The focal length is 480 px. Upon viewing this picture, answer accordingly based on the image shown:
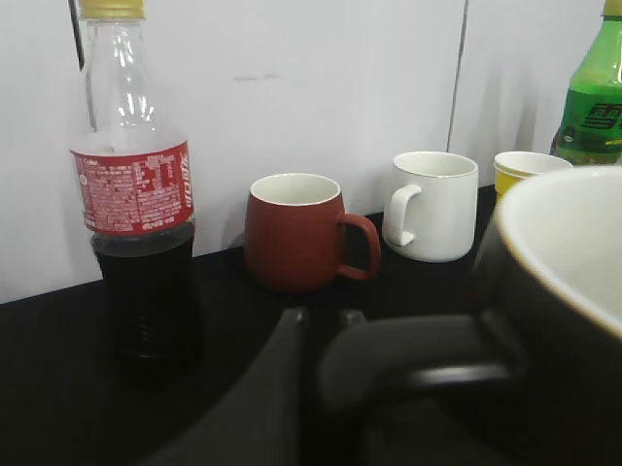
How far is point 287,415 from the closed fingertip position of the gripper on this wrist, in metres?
0.039

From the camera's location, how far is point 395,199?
0.426 m

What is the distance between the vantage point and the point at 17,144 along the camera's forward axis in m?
0.351

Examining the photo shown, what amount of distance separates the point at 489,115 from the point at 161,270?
505mm

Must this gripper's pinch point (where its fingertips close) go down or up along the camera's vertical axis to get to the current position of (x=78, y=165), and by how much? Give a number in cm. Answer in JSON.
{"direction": "up", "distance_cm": 6.2}

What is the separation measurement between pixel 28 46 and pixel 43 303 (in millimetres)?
194

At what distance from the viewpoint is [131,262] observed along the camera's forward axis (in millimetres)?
268

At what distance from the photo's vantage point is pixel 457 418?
7.6cm

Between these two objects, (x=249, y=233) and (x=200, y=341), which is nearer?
(x=200, y=341)

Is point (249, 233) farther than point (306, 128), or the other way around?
point (306, 128)

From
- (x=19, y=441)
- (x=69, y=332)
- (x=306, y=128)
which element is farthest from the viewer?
(x=306, y=128)

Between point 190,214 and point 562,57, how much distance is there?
619mm

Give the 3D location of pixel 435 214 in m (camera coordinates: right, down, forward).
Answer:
(0.116, -0.003, 0.444)

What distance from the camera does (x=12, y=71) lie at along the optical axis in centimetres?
33.4

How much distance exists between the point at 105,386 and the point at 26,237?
0.150 m

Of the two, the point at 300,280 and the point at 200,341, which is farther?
the point at 300,280

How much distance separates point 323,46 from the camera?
46.1 centimetres

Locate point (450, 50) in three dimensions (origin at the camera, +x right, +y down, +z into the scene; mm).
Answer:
(160, -192, 554)

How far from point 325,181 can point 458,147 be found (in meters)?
0.262

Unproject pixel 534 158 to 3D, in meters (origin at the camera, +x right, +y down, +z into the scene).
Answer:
(0.239, -0.063, 0.517)

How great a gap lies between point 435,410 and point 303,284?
0.319 meters

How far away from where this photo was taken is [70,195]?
382 millimetres

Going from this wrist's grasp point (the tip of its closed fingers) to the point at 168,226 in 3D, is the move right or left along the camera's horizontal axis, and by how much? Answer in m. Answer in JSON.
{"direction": "left", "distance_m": 0.083}

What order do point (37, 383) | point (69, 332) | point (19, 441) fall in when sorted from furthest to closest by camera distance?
point (69, 332), point (37, 383), point (19, 441)

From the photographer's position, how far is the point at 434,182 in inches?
17.17

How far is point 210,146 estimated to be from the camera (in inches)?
17.07

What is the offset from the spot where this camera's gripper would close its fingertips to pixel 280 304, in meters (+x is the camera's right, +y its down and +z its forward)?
(-0.028, 0.035, 0.267)
